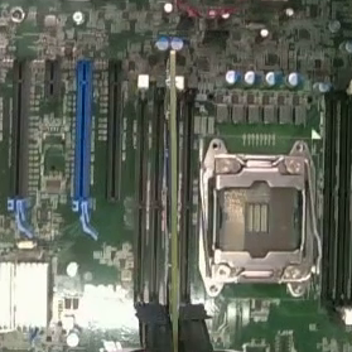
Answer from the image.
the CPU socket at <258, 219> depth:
33 cm
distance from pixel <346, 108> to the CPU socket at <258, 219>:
9 cm
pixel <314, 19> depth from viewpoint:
33 cm
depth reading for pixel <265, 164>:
33 cm
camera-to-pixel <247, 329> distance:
34 cm
